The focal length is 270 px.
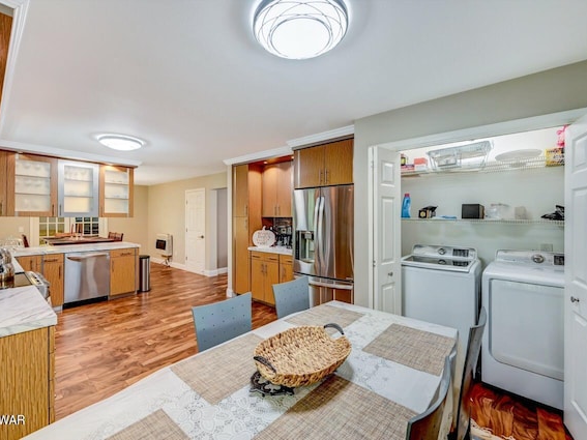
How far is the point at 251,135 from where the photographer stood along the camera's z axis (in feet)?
10.9

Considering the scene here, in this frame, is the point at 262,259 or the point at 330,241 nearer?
the point at 330,241

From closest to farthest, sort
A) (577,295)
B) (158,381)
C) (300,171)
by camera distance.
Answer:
1. (158,381)
2. (577,295)
3. (300,171)

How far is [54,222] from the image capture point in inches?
230

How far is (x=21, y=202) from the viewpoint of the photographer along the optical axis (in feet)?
12.1

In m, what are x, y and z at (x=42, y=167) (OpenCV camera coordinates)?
(-3.73, -0.78, 3.84)

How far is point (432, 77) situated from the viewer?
1.99 m

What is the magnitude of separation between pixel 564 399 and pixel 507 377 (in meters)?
0.35

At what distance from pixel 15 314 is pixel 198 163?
3949 millimetres

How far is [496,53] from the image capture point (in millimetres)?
1714

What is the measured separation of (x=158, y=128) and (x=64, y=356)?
8.27 ft

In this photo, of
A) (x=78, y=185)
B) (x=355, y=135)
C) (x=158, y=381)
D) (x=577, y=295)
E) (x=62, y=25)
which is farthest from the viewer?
(x=78, y=185)

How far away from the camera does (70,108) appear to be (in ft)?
7.72

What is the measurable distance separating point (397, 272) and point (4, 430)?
2938 mm

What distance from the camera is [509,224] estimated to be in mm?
2914

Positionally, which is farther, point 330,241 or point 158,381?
point 330,241

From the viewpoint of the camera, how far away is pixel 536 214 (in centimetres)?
281

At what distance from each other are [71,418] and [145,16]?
5.56 feet

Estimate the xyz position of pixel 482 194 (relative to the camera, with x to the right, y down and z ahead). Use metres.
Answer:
(2.06, -0.28, 3.09)

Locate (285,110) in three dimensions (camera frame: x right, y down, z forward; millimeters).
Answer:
(-86, -1024, 2538)

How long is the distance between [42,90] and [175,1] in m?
1.64

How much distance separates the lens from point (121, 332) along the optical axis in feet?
10.3

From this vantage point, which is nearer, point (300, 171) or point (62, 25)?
point (62, 25)
